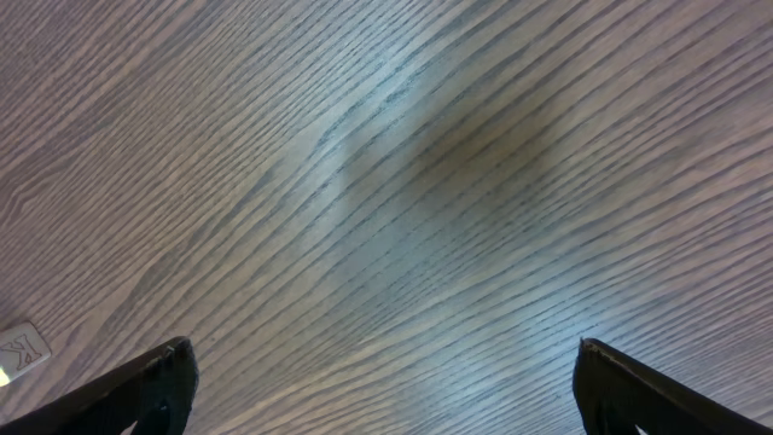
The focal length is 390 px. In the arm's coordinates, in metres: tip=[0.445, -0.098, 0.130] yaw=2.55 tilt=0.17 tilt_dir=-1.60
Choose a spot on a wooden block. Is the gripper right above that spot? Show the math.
Wooden block: pixel (25, 351)
Going straight down, the gripper lands at: (406, 211)
Error right in the image ≈ -0.262 m
Error up in the image ≈ -0.109 m
Image right, in the arm's axes = (cos(yaw), sin(yaw)) = (cos(2.55), sin(2.55)) = (-0.830, 0.558)
Image up, in the arm's axes = (-sin(yaw), cos(yaw)) = (-0.558, -0.830)
Move = error right * image right + error up * image up = -0.262 * (-0.830, 0.558) + (-0.109) * (-0.558, -0.830) = (0.278, -0.056) m
New position = tip + move = (0.445, -0.098) + (0.278, -0.056) = (0.723, -0.154) m
Length of the move = sqrt(0.278^2 + (-0.056)^2) = 0.284 m
Lined up (within 0.02 m)? 0.284 >= 0.02, so no
